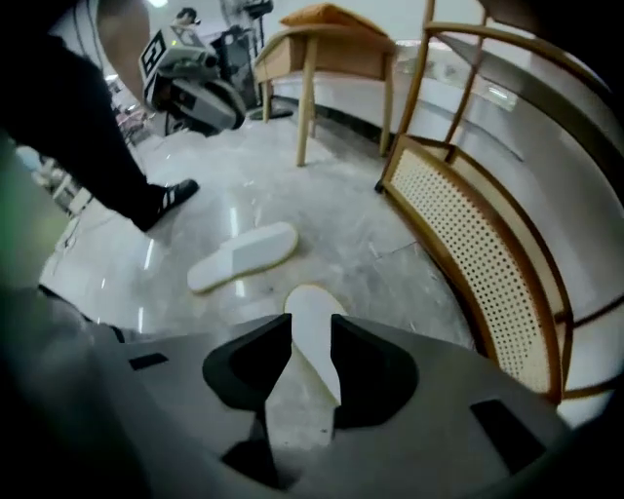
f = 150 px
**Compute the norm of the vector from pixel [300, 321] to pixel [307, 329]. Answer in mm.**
19

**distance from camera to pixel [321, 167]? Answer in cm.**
50.7

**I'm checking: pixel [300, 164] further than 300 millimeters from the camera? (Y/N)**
Y

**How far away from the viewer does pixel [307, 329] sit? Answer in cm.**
23.0

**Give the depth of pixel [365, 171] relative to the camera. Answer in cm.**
50.3

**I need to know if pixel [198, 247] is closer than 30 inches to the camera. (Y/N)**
Y

